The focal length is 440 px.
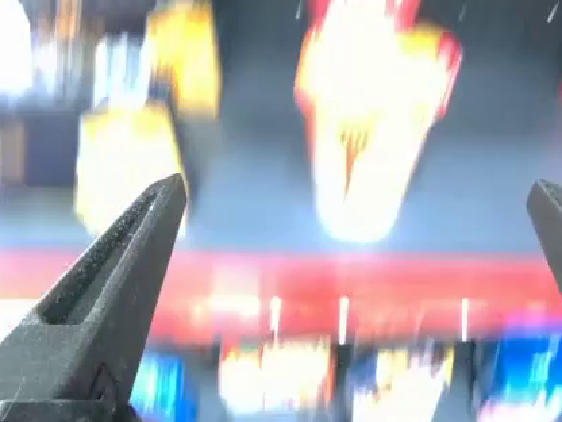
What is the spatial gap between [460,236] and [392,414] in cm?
30.3

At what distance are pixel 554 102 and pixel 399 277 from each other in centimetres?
23.9

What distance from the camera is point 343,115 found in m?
0.21

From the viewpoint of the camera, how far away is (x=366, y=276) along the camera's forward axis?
26.4 cm

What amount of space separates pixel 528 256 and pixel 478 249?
1.33 inches

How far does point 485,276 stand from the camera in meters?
0.26

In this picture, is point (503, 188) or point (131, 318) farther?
point (503, 188)

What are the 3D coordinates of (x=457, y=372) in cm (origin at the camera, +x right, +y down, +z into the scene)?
(24.1, 22.1, 57.6)

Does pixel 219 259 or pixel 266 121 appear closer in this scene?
pixel 219 259

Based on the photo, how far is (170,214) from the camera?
11.1 cm

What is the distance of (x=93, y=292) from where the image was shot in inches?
3.34

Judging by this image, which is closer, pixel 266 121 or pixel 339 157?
pixel 339 157

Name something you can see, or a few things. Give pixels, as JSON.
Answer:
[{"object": "yellow-red cup", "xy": [362, 116]}]

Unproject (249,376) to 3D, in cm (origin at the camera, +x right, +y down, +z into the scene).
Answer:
(-3.8, 20.1, 53.5)

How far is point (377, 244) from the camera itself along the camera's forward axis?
27.4cm

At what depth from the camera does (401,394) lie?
1.531 feet

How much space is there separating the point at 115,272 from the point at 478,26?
42.5 centimetres

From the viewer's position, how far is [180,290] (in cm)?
26.4
